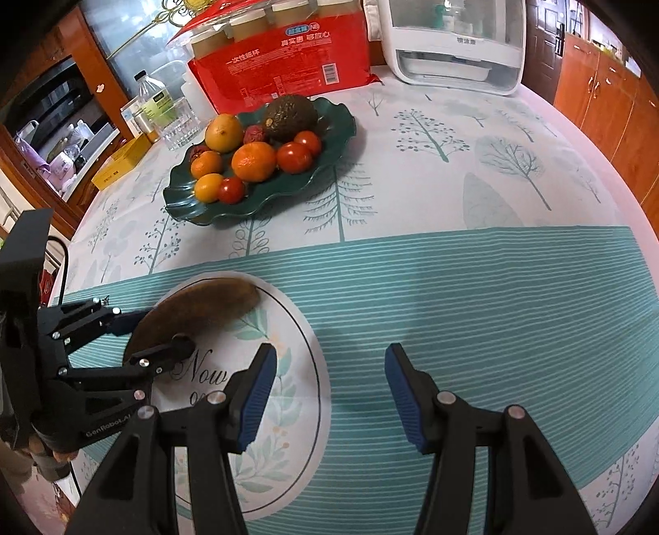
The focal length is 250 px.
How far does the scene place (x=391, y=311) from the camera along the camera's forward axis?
15.9 cm

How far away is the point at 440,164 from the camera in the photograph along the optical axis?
0.698 ft

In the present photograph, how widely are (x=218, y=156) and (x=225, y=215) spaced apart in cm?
11.6

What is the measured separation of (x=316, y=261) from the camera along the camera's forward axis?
7.37 inches

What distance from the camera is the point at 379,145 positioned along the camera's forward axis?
0.789 feet

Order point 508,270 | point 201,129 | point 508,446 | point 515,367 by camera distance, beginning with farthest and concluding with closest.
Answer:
1. point 201,129
2. point 508,270
3. point 515,367
4. point 508,446

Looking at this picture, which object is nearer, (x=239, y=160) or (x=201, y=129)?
(x=239, y=160)

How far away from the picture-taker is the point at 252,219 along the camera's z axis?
0.730 feet

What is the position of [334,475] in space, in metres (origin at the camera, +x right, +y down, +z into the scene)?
(0.002, 0.115, 0.118)

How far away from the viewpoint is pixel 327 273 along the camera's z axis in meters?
0.18

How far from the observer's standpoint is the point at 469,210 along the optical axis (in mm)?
183

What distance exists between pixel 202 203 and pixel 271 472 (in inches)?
10.02

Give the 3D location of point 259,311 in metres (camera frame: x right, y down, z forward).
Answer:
(-0.052, 0.021, 0.177)

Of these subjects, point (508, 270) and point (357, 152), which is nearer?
point (508, 270)

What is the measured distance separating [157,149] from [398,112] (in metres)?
0.51

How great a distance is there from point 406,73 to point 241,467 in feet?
1.79

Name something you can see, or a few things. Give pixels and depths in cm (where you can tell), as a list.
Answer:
- dark green wavy plate (263, 191)
- banana (206, 301): 18.9 cm
- glass (177, 128)
- white appliance (453, 41)
- bottle (153, 99)
- yellow box (120, 161)

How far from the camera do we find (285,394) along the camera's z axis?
0.482 ft
